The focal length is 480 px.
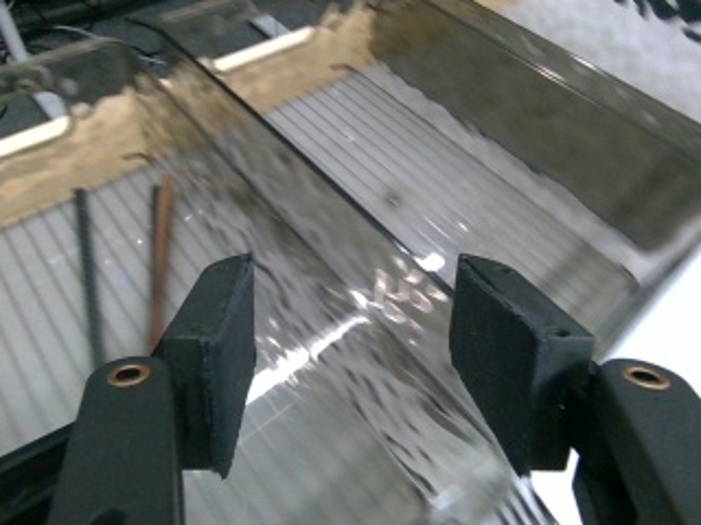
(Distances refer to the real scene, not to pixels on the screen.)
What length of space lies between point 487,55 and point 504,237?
11.2 centimetres

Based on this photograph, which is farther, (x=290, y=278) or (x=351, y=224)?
(x=290, y=278)

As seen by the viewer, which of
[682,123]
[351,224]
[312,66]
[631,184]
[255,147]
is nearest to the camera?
[351,224]

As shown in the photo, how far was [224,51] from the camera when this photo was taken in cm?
28.7

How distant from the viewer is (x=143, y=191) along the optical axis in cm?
26.7

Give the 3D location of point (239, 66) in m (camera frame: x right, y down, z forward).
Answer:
(-0.072, -0.127, 0.302)

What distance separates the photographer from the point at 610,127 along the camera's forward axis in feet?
0.876

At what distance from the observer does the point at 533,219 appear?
11.83 inches

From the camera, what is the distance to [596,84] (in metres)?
0.264

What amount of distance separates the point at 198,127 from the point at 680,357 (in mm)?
269

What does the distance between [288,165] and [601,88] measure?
178 mm

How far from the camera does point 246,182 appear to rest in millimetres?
191

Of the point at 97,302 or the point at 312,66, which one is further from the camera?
the point at 312,66

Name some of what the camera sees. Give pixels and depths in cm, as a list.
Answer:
- dark chopstick [86,272]: 23.3 cm
- brown chopstick [158,257]: 24.4 cm

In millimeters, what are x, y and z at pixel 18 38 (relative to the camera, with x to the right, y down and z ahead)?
(-922, -625, 1242)

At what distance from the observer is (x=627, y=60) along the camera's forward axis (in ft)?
1.277

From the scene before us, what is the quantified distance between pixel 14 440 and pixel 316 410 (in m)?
0.127

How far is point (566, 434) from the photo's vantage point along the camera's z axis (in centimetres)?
7.7
